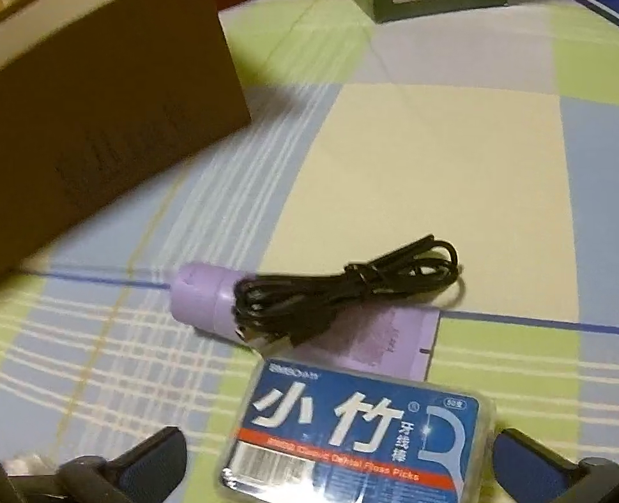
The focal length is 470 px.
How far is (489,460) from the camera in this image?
0.15 m

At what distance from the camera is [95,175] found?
0.899ft

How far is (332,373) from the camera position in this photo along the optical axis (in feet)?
0.52

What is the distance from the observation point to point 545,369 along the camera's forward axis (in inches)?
6.65

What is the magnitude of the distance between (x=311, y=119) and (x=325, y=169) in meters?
0.05

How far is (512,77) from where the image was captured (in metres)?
0.29

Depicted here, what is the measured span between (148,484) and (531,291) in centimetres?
16.8

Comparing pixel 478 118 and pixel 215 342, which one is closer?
pixel 215 342

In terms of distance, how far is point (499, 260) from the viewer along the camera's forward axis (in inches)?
8.10

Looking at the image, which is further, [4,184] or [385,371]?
[4,184]

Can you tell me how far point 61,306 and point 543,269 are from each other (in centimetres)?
25.6

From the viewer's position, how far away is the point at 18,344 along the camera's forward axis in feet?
0.79

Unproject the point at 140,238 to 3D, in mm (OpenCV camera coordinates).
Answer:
(-97, -9, 265)

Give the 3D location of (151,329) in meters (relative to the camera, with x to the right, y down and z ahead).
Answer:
(-0.078, 0.036, 0.224)

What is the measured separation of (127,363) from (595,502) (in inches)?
8.04

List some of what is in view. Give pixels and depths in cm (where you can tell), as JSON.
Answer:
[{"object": "blue label", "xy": [359, 464], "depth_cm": 13.5}, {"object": "lilac cylindrical tube", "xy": [206, 297], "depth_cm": 19.6}, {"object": "bundled black cable", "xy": [347, 292]}]

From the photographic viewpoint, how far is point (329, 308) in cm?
17.4

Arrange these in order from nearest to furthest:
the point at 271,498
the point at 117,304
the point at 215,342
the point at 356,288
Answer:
1. the point at 271,498
2. the point at 356,288
3. the point at 215,342
4. the point at 117,304
